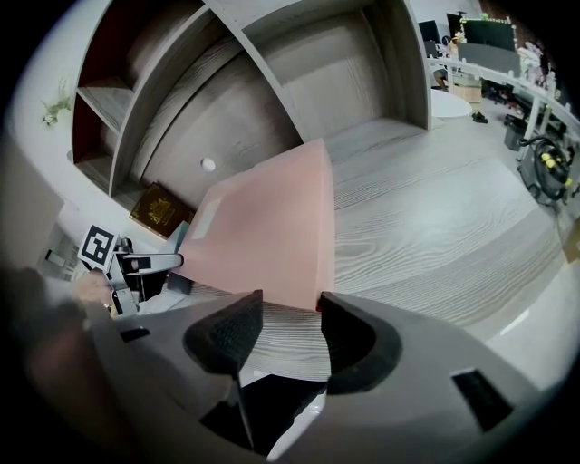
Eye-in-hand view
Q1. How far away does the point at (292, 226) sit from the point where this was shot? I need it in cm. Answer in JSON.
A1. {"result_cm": 13.7}

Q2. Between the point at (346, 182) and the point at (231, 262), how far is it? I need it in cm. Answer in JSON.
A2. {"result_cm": 21.3}

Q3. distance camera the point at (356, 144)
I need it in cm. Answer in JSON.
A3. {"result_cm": 26.4}

